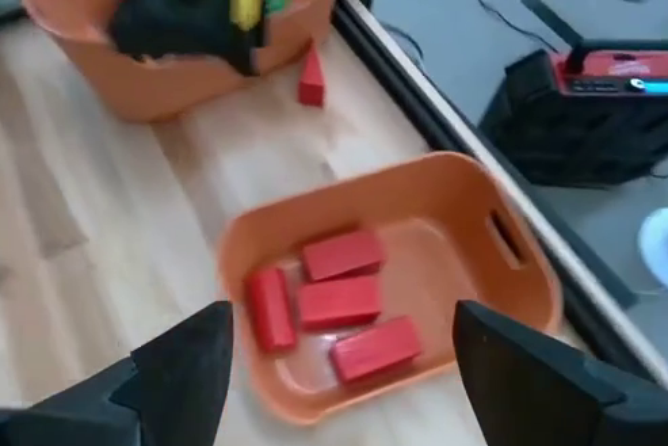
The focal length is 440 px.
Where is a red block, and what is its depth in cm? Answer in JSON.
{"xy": [381, 347], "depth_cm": 31.3}
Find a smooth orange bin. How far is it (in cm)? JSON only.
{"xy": [460, 243], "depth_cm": 36.4}
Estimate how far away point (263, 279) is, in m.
0.332
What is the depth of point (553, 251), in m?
0.361
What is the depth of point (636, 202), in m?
1.355
